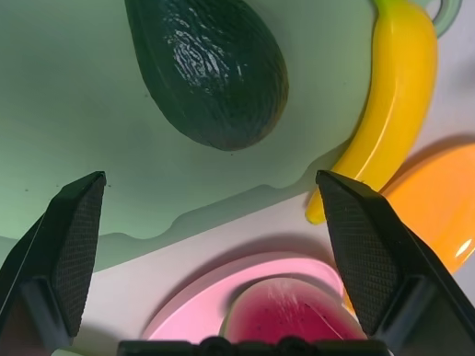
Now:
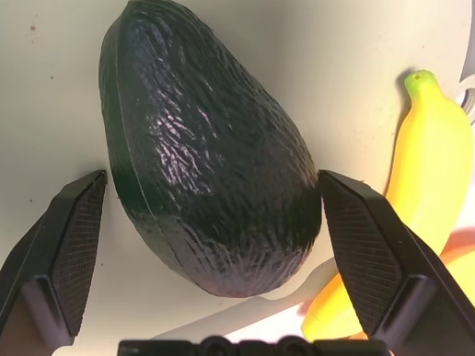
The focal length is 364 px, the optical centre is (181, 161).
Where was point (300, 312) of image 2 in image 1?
[303, 205]
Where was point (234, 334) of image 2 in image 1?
[244, 219]
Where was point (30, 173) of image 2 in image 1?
[80, 84]
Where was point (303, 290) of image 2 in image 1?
[302, 181]
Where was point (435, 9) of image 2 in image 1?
out of view
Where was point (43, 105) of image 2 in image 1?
[85, 31]
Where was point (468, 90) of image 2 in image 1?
out of view
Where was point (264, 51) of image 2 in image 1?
out of view
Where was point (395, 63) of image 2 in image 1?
out of view
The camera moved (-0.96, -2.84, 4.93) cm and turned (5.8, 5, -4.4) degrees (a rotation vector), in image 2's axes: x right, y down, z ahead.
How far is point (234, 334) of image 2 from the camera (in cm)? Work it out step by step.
Match in image 1: (244, 219)
Lens distortion: small
Without the rotation = (244, 219) rotated by (-5.8, -5, 4.4) degrees = (207, 260)
Shift in y = 260 - 334 = -74 px
Pixels from centre = 260 - 161 = 99 px
Depth = (focal length * move down - pixels from centre * move ahead) / shift = (364 * (-2.84) - 99 * 4.93) / (-74) = (-1033.76 - 488.07) / (-74) = -1521.83 / (-74) = 20.6 cm
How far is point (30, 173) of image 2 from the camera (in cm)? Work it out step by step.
Match in image 1: (80, 84)
Lens distortion: small
Without the rotation = (80, 84) rotated by (-5.8, -5, 4.4) degrees = (52, 111)
Shift in y = 111 - 173 = -62 px
Pixels from centre = 111 - 161 = -50 px
Depth = (focal length * move down - pixels from centre * move ahead) / shift = (364 * (-2.84) - (-50) * 4.93) / (-62) = (-1033.76 - (-246.5)) / (-62) = -787.26 / (-62) = 12.7 cm
